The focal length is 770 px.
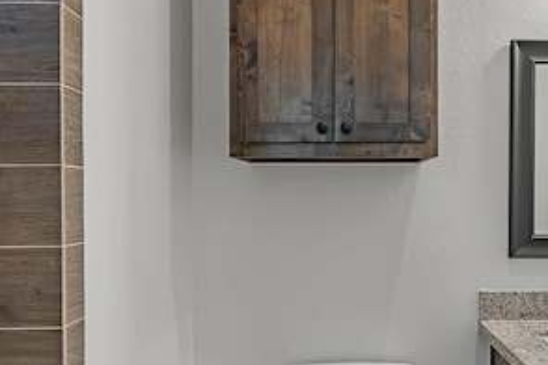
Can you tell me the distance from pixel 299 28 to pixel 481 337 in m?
1.18

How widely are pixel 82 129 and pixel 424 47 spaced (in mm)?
1124

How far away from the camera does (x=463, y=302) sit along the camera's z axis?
255 centimetres

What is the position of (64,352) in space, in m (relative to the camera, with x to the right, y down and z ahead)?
(-0.37, 0.30, 1.37)

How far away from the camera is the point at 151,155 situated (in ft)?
7.00

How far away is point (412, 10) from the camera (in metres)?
2.25

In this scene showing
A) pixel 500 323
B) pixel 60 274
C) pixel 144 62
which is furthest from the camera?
pixel 500 323

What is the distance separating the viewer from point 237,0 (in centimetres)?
230

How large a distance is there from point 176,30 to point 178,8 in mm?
76

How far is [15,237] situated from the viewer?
4.52 ft

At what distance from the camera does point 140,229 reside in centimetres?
200

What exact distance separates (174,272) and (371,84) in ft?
2.70

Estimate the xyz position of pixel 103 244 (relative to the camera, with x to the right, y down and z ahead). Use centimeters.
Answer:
(-36, 13, 166)

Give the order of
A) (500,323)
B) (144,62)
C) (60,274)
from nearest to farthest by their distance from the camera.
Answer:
(60,274)
(144,62)
(500,323)

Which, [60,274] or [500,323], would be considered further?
[500,323]

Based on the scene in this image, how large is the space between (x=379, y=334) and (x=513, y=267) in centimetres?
50

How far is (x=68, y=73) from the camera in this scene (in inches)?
56.1

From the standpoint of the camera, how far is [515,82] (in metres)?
2.52

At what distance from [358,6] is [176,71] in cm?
60

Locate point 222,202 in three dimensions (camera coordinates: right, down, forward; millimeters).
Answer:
(-170, 68, 2627)

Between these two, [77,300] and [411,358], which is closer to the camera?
[77,300]

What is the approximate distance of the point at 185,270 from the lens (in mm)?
2525
